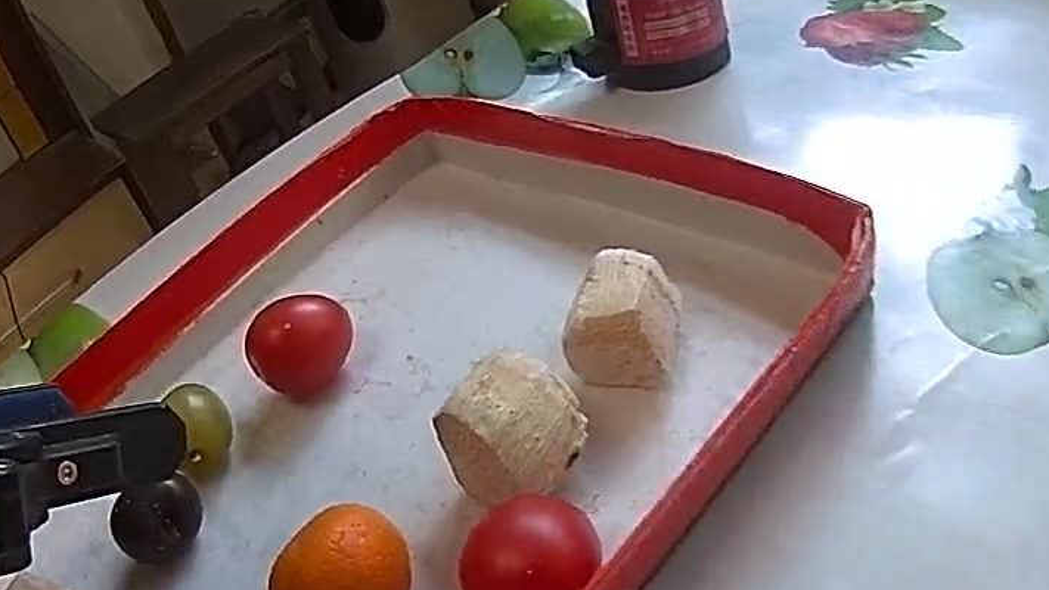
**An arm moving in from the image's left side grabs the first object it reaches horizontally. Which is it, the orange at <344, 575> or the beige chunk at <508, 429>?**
the orange

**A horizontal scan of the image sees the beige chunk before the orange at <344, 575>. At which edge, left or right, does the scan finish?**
left

